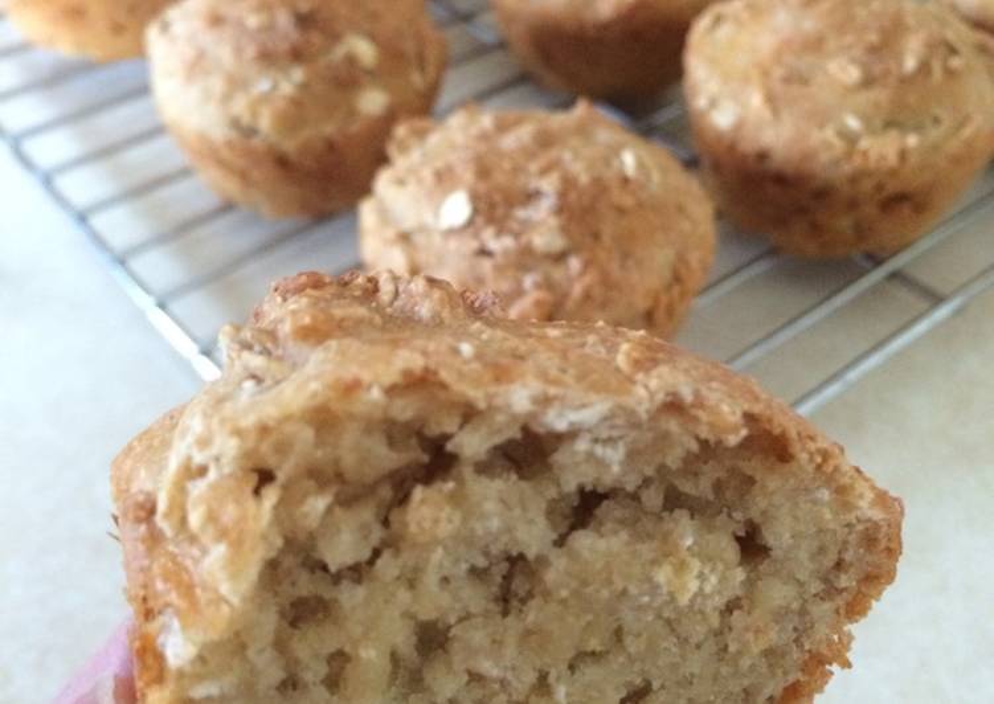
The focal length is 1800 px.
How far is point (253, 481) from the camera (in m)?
0.21
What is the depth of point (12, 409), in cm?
37.9
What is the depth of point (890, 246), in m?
0.40
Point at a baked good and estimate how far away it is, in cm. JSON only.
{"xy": [544, 216], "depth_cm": 34.8}
